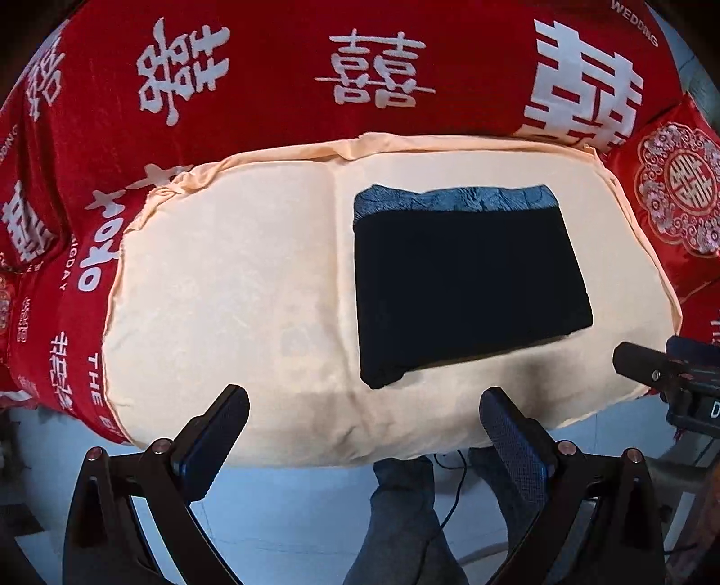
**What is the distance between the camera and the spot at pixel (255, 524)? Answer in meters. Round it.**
0.69 m

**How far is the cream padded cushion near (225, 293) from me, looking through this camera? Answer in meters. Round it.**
0.36 m

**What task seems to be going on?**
Folding or handling cloth

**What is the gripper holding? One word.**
Nothing

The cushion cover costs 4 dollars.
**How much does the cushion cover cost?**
4 dollars

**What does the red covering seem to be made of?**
It seems to be made of soft fabric.

